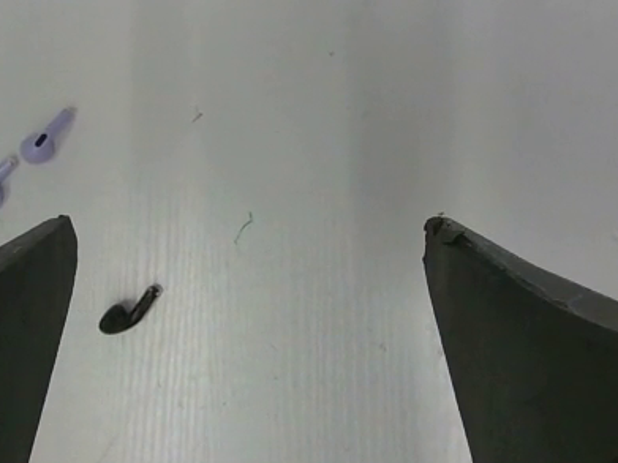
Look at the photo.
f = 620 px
Q: How far does the TCP still need to travel forward to reach the level of the black earbud at (120, 316)?
(A) 2.9 cm
(B) 4.8 cm
A: (B)
Q: right shift needed to reach the lilac earbud at (40, 146)?
(A) Yes
(B) No
A: (B)
Q: Side offset from my fingertips to the black earbud at (120, 316)?
(A) 6.3 cm left
(B) 6.3 cm right
A: (A)
Q: Measured only along the gripper's pointing direction, how far away from the fingertips is the lilac earbud at (40, 146)?
(A) 11.7 cm
(B) 3.0 cm
(C) 1.5 cm
(D) 5.9 cm
A: (A)
